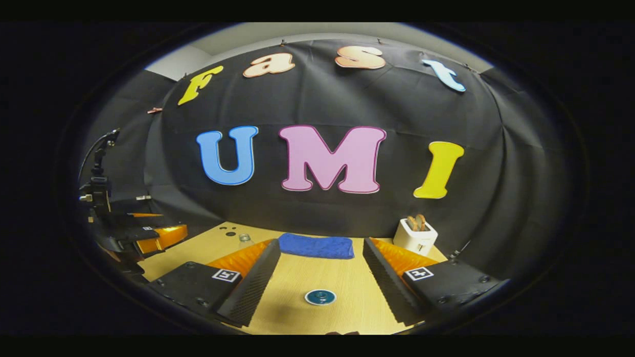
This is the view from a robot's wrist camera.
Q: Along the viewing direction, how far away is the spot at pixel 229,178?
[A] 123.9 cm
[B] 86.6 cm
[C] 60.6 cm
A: [C] 60.6 cm
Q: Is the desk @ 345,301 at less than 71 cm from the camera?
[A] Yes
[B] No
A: [A] Yes
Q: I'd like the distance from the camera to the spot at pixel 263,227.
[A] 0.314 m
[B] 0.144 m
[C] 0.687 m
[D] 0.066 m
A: [C] 0.687 m
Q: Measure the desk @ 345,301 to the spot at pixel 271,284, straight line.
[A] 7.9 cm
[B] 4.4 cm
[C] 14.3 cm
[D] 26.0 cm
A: [D] 26.0 cm
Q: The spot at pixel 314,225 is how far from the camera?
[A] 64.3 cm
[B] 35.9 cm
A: [A] 64.3 cm
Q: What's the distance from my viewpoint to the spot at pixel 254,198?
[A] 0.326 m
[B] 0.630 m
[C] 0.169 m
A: [B] 0.630 m
